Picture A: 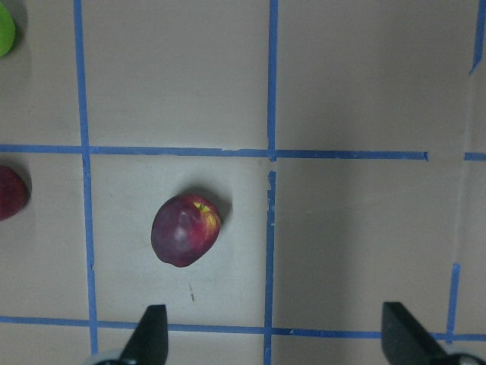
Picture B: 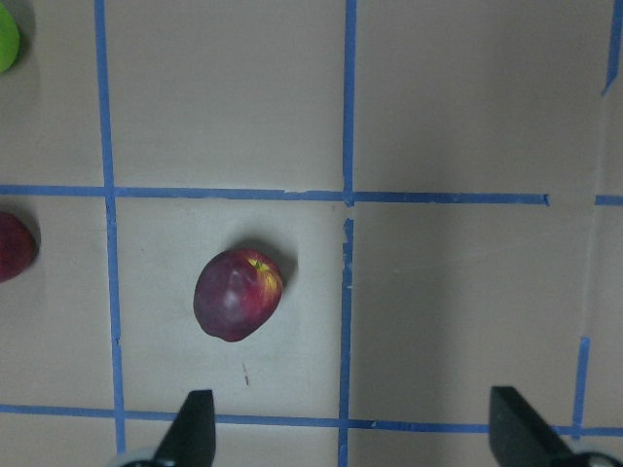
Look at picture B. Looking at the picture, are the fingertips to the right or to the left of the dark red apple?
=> right
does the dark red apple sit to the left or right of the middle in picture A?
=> left
